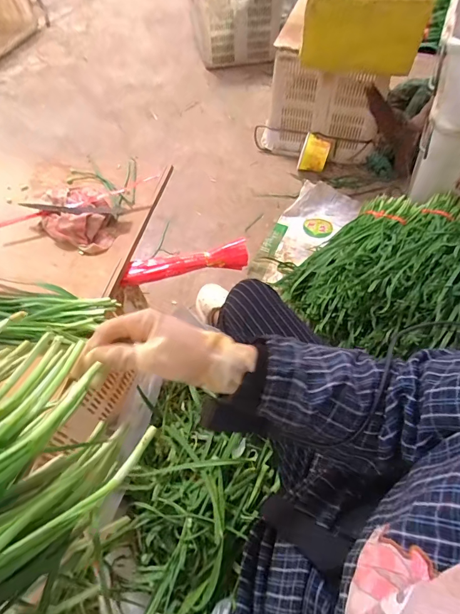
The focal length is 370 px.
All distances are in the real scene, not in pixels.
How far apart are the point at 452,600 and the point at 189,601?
1.815 feet

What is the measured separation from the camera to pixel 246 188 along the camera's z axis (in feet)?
4.655

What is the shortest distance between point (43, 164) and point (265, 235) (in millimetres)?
699

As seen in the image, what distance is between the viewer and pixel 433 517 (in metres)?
0.235

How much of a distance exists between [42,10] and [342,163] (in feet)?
6.680

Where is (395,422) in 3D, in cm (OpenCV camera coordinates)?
(15.7, 11.0, 35.0)

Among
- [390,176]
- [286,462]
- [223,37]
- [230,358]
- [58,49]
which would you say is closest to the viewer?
[230,358]

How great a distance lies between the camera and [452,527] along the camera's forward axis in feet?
0.737

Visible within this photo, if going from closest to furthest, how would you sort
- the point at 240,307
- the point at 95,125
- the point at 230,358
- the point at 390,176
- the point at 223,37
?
the point at 230,358
the point at 240,307
the point at 390,176
the point at 95,125
the point at 223,37

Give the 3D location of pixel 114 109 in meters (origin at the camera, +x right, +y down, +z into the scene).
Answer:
(-0.503, -0.863, 1.628)

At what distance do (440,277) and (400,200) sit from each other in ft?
1.413

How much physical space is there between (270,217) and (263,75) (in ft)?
3.116

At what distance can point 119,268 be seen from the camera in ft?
2.335

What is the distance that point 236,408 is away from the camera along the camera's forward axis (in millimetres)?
383

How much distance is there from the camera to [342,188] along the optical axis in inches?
54.88

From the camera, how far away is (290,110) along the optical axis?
4.603 ft

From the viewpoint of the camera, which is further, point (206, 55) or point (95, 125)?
point (206, 55)

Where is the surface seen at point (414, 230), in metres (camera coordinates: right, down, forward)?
(0.485, -0.202, 0.972)

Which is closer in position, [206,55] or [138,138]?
[138,138]

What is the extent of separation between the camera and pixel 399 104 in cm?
166.3

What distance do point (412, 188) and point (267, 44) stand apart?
127.9cm

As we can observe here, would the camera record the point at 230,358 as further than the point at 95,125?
No

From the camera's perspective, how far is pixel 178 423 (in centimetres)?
69.7
